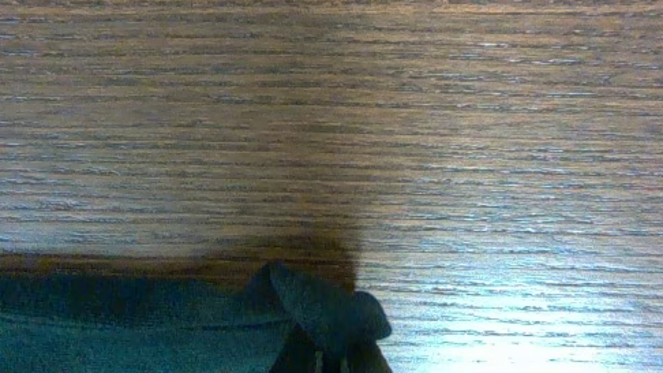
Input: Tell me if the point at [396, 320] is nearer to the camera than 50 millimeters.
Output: No.
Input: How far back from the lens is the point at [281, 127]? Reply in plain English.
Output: The z-distance from the camera to the point at [281, 127] is 89 millimeters.
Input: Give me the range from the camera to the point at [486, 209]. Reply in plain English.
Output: The camera sees the point at [486, 209] at a depth of 92 millimeters.
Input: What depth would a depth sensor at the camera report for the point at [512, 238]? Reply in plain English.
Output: The camera's distance to the point at [512, 238] comes out to 93 millimeters.
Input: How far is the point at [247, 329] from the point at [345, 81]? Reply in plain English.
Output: distance from the point at [247, 329] to the point at [345, 81] is roughly 55 millimeters
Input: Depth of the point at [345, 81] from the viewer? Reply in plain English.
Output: From the viewpoint of this photo, the point at [345, 81] is 87 millimeters away.
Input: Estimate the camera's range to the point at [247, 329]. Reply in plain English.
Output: In this image, the depth of the point at [247, 329] is roughly 94 millimeters.
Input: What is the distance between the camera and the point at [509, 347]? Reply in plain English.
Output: The range from the camera to the point at [509, 347] is 98 millimeters.
